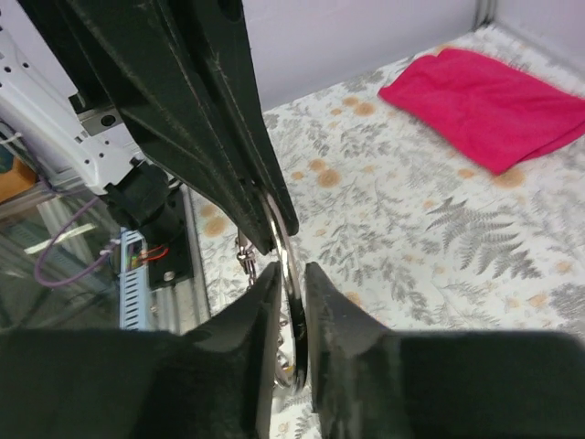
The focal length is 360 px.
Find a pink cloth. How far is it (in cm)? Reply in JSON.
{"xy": [503, 116], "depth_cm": 56.9}
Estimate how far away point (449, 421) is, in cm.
2.9
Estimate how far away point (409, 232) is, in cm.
49.8
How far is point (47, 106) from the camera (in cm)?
39.4
